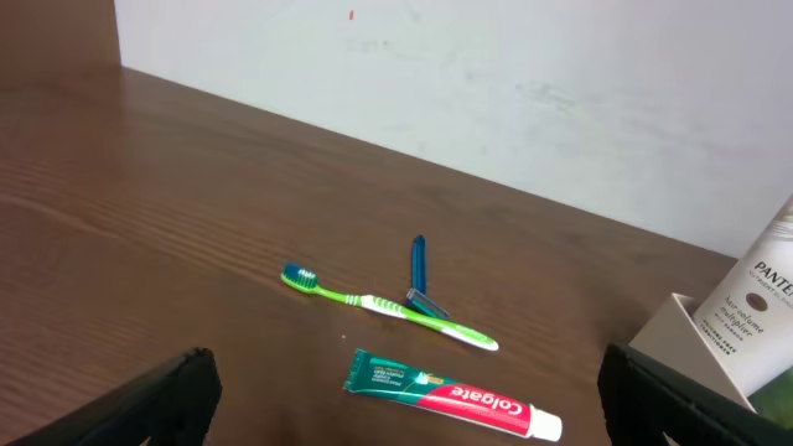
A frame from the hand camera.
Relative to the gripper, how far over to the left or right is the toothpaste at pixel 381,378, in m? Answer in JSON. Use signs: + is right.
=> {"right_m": -0.012}
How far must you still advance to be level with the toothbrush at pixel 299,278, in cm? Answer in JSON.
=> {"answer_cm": 20.5}
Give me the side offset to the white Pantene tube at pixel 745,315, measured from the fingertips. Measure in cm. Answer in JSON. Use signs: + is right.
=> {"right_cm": 21.3}
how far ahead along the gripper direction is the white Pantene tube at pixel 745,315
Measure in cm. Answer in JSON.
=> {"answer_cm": 12.5}
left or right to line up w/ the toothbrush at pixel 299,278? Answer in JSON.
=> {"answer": "left"}
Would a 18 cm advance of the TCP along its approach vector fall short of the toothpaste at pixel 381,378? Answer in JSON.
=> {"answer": false}
